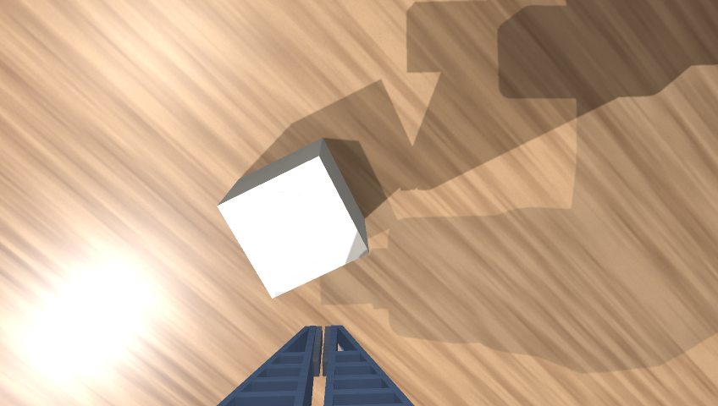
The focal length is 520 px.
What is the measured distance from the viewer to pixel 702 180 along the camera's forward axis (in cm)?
22.9

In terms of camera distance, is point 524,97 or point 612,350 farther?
point 612,350

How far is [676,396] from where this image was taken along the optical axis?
261mm

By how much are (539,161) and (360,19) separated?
0.097m

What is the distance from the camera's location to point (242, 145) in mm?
218

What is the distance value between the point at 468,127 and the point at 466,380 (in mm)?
124

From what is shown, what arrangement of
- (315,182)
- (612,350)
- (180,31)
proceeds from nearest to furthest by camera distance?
(315,182) < (180,31) < (612,350)

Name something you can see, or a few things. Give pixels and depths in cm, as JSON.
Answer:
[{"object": "cube", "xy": [295, 218], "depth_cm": 18.5}]

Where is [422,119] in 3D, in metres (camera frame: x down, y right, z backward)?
(-0.035, 0.026, -0.218)

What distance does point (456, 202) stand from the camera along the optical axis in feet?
0.749

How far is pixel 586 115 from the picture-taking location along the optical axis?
21.9 cm

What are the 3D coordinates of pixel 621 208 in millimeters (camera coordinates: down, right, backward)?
(2, 117, -232)

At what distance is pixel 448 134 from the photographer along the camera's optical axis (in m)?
0.220

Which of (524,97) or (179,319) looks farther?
(179,319)

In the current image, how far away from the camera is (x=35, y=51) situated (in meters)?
0.205

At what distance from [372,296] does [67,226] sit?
0.138 metres

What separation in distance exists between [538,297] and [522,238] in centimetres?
3.1

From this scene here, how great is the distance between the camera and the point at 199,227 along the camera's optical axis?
22.8cm
